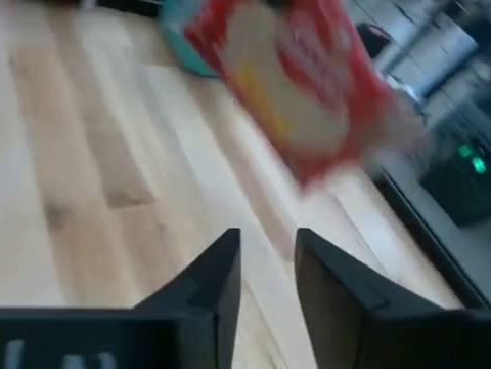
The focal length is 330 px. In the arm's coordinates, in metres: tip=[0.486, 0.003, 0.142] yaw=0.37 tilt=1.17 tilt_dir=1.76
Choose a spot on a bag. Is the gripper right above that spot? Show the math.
Bag: pixel (300, 72)
Going straight down, the gripper lands at: (159, 367)
Gap right in the picture ~ 0.038 m
Gap up in the picture ~ 0.162 m
Picture right, in the arm's axes = (cos(yaw), sin(yaw)) = (cos(0.37), sin(0.37)) = (0.932, 0.362)
Picture up, in the arm's axes = (-sin(yaw), cos(yaw)) = (-0.362, 0.932)
Move = gap right * picture right + gap up * picture up = 0.038 * (0.932, 0.362) + 0.162 * (-0.362, 0.932) = (-0.023, 0.165) m
New position = tip + move = (0.486, 0.003) + (-0.023, 0.165) = (0.463, 0.168) m
Length of the move = sqrt((-0.023)**2 + 0.165**2) = 0.167 m
Lined up (within 0.02 m)? 0.167 >= 0.02, so no
